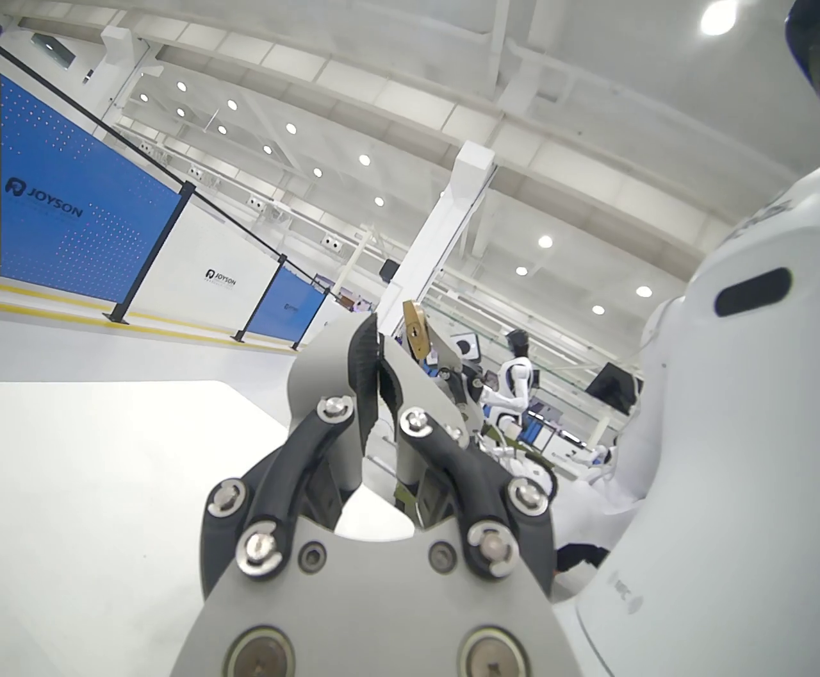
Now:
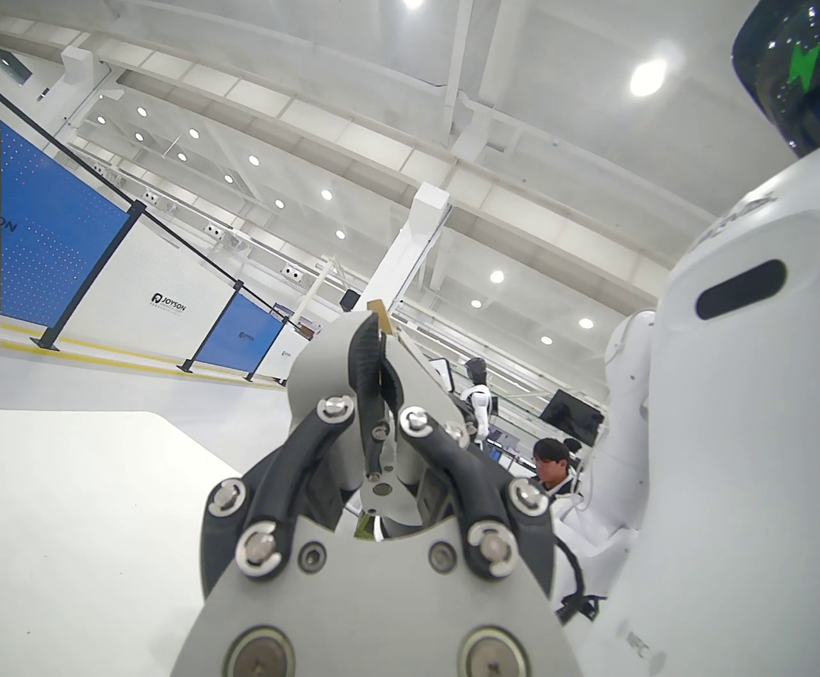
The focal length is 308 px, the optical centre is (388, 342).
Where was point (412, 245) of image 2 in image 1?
[453, 210]
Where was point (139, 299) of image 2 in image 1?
[194, 275]
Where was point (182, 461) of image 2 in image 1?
[248, 423]
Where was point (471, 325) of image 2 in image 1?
[516, 294]
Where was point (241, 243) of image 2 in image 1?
[282, 214]
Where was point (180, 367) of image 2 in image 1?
[234, 337]
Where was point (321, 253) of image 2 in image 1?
[360, 222]
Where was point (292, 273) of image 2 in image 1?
[332, 243]
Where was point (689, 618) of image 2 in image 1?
[666, 575]
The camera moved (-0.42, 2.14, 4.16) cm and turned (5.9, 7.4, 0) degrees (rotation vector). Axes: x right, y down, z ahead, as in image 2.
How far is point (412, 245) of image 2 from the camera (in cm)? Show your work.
Same point in image 1: (453, 210)
Lens distortion: small
Corrected for the turn = (453, 210) rotated by (-5.9, -7.4, 0) degrees = (411, 248)
Parallax in y = 248 - 245 = 3 px, too small to triangulate
Estimated depth ≈ 383.8 cm
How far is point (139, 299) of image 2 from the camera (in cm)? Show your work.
Same point in image 1: (194, 275)
Lens distortion: too large to triangulate
Estimated depth ≈ 240.5 cm
